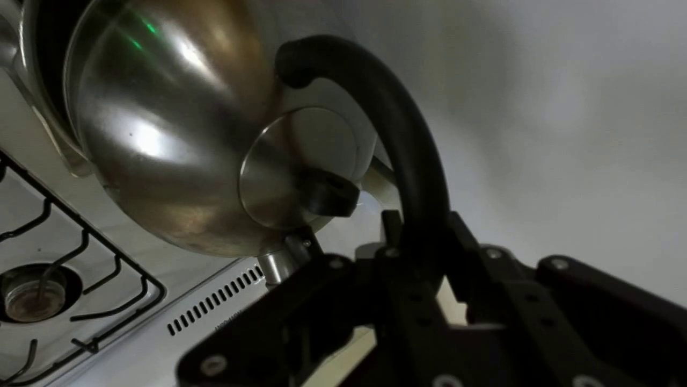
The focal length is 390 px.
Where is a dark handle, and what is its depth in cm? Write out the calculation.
Pixel: (315, 57)
Edges: (308, 37), (446, 221)
Size in the image = sqrt((446 - 308)**2 + (221 - 37)**2) = 230 px
True size ~ 8.9 cm
Distance from the camera = focal length * true size / size in the image = 390 * 8.9 / 230 = 15.1 cm
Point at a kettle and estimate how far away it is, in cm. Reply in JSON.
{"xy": [229, 153], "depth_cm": 17.8}
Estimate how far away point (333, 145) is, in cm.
20.1
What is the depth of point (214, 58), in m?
0.17
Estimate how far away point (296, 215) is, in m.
0.20
